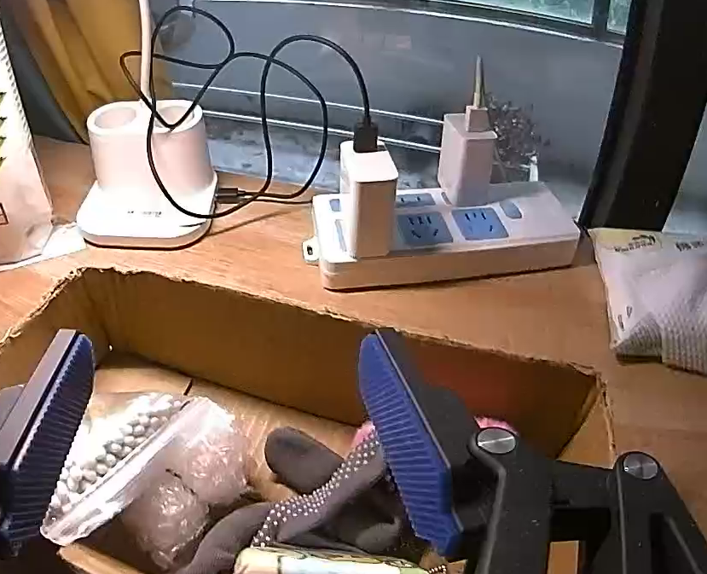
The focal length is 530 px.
Along the viewing direction, how far away is pixel (x=427, y=461)? (in millimeters) Answer in JSON. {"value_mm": 87}
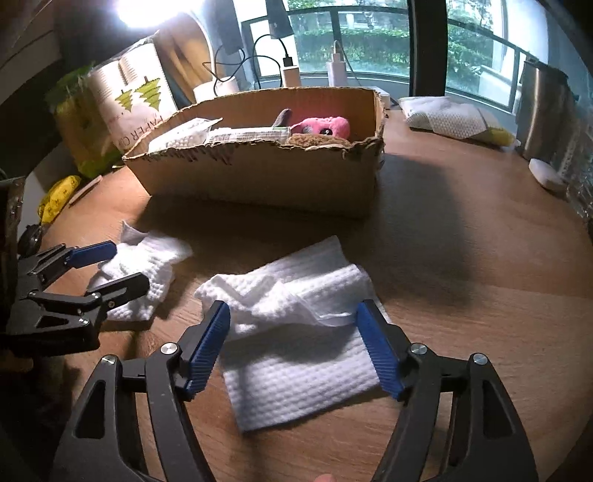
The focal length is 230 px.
Along the viewing direction, how far away is pixel (x=344, y=305)? (in millimeters) Answer in JSON. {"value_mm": 120}
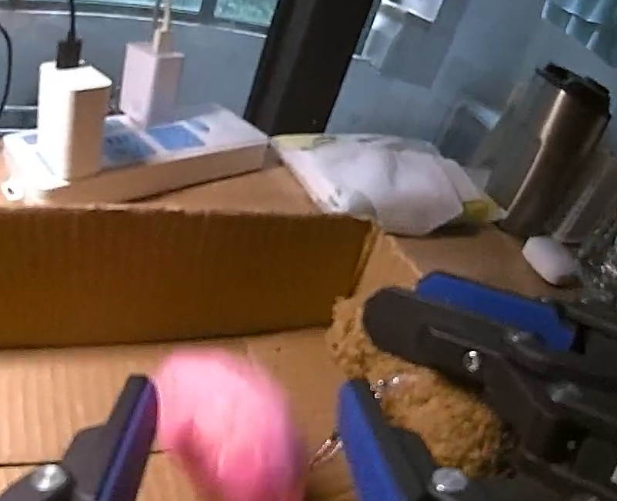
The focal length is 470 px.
Along the viewing direction, how far away is pixel (x=549, y=281)? (in millimeters) Answer in JSON. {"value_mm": 386}
